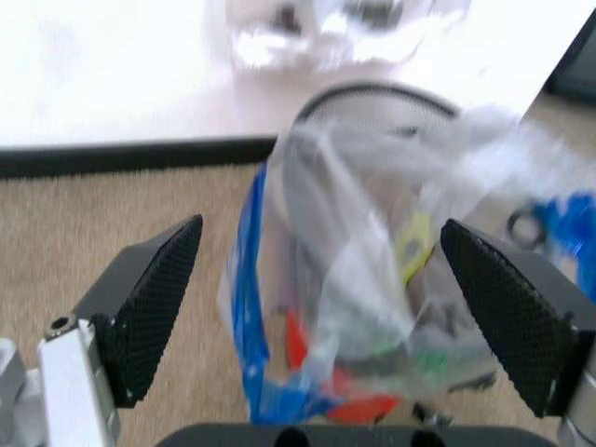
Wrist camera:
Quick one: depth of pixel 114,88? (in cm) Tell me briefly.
Looks like 46.0 centimeters.
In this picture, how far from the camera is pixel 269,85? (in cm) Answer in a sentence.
It's roughly 51.0 centimeters from the lens.
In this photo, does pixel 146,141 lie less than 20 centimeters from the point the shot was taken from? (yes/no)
No.
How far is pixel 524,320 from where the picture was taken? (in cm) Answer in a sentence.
I'd estimate 8.4 centimeters.
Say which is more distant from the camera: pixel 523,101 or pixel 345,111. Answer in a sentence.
Pixel 523,101, it's more distant.
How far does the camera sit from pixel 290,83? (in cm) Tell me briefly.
Looks like 51.5 centimeters.
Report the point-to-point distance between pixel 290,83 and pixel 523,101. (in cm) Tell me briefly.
Close to 54.4 centimeters.
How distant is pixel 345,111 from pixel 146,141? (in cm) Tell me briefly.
Roughly 37.4 centimeters in a straight line.
